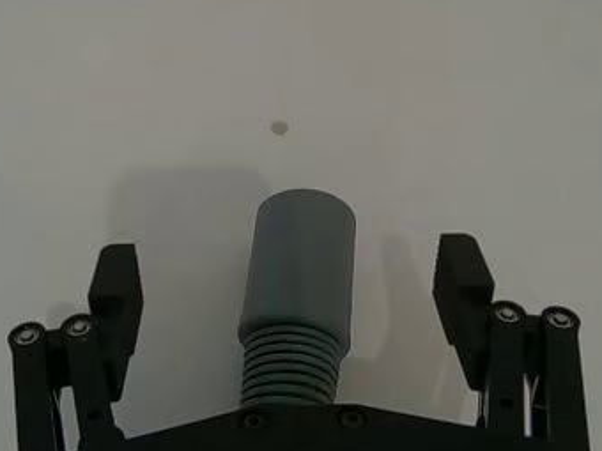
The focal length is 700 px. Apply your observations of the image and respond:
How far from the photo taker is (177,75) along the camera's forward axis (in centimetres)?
23.3

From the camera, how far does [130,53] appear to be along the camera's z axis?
23.5 cm

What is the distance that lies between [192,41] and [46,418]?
0.149 meters

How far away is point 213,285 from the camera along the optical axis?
196 millimetres

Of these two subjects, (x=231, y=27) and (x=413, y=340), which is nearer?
(x=413, y=340)

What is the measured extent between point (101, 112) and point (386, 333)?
0.372 feet

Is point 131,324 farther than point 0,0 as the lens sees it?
No

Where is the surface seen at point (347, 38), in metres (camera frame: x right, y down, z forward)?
(0.017, -0.068, 0.248)

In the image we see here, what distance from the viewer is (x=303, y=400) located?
0.514 feet

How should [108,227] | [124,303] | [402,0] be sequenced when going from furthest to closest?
[402,0] > [108,227] > [124,303]

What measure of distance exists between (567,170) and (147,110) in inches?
5.37

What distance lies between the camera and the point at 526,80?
0.245 meters

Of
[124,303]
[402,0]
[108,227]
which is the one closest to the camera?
[124,303]

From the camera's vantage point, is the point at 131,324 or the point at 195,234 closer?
the point at 131,324

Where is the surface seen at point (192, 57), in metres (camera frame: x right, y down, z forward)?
(-0.038, -0.059, 0.237)

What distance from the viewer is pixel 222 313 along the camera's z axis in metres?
0.193

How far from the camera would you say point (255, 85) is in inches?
9.18

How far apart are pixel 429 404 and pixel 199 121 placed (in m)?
0.111

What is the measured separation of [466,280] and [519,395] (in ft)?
0.102

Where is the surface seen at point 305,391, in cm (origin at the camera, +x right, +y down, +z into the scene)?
(0.1, 3.7, 15.7)

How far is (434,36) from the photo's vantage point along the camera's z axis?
252 mm

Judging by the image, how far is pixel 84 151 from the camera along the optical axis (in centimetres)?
21.3

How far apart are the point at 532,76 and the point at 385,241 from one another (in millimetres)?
89
